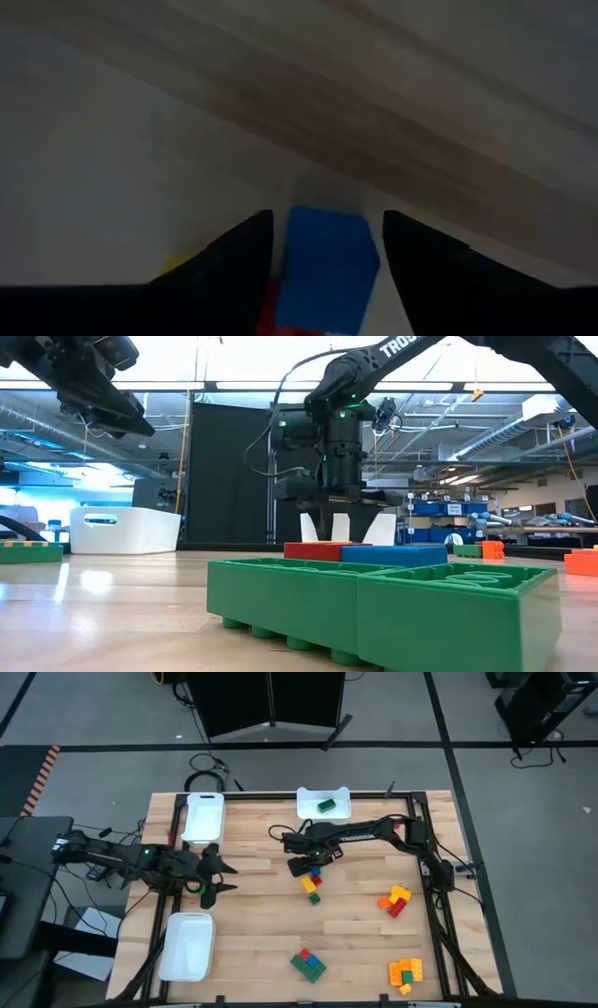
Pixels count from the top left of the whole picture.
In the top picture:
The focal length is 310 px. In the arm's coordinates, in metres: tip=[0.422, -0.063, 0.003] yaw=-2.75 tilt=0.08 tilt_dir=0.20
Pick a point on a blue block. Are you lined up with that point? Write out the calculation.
Blue block: pixel (322, 270)
Going straight down, the gripper lands at: (331, 220)
Error right in the picture ≈ -0.003 m
Error up in the picture ≈ -0.006 m
Picture right, in the arm's axes = (cos(yaw), sin(yaw)) = (cos(-2.75), sin(-2.75)) = (-0.924, -0.382)
Picture up, in the arm's axes = (-sin(yaw), cos(yaw)) = (0.382, -0.924)
Move = error right * picture right + error up * picture up = -0.003 * (-0.924, -0.382) + (-0.006) * (0.382, -0.924) = (0.000, 0.007) m
Target = tip + move = (0.422, -0.063) + (0.000, 0.007) = (0.422, -0.056) m
Distance to move = sqrt(0.000^2 + 0.007^2) = 0.007 m
Lined up (within 0.02 m)? 0.007 < 0.02, so yes
